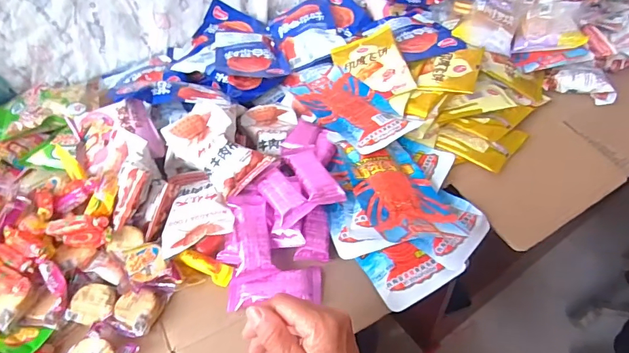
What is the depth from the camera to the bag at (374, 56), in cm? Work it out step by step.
Opposite edges: (380, 27), (409, 91)
Actual size parallel to the image plane ≈ 10.9 cm
Size in pixels = √((409 − 380)² + (91 − 27)²) = 70 px
Focal length ≈ 410 px
Distance = focal length × actual size ÷ size in pixels = 410 × 10.9 ÷ 70 = 63.8 cm
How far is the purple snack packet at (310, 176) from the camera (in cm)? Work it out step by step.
Opposite edges: (299, 151), (331, 204)
Actual size parallel to the image plane ≈ 7.3 cm
Size in pixels = √((331 − 299)² + (204 − 151)²) = 62 px
Distance = focal length × actual size ÷ size in pixels = 410 × 7.3 ÷ 62 = 48.3 cm
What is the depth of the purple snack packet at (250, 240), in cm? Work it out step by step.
Opposite edges: (245, 194), (256, 272)
Actual size parallel to the image plane ≈ 8.7 cm
Size in pixels = √((256 − 245)² + (272 − 194)²) = 79 px
Distance = focal length × actual size ÷ size in pixels = 410 × 8.7 ÷ 79 = 45.2 cm
